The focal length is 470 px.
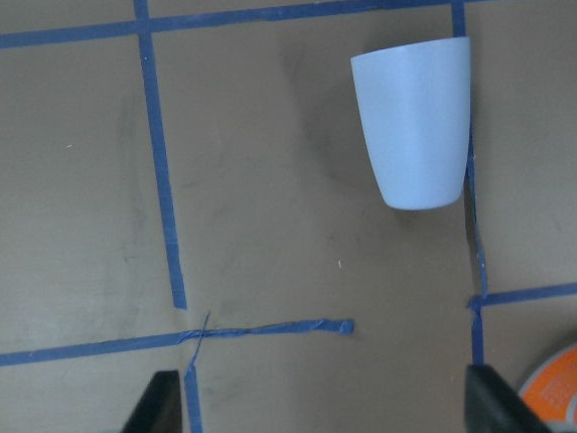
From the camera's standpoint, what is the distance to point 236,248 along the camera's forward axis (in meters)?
0.366

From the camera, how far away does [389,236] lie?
373mm

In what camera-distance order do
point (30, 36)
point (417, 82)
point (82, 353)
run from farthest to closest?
point (82, 353) → point (30, 36) → point (417, 82)

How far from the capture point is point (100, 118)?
34.6 cm

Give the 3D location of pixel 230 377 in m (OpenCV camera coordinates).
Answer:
(-0.047, 0.130, 0.379)

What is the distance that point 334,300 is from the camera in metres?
0.377

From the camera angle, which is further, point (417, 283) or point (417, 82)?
point (417, 283)

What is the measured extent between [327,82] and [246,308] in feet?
0.615

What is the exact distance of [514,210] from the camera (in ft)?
1.237

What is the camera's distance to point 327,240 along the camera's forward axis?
370 mm

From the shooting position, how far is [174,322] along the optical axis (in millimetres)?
370

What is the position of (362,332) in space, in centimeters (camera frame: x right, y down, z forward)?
(6.0, 9.4, 38.2)

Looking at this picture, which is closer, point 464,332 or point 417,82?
point 417,82

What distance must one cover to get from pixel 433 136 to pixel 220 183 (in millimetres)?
159

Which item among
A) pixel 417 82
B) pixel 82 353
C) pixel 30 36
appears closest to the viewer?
pixel 417 82

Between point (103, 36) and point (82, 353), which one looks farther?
point (82, 353)

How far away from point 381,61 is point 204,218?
17.2 centimetres

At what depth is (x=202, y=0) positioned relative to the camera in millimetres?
340

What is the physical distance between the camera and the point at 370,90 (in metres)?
0.304

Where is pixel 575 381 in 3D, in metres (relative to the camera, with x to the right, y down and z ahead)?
(0.213, 0.122, 0.348)

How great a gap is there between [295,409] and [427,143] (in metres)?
0.238

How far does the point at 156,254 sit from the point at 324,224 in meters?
0.133

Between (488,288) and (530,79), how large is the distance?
6.66 inches
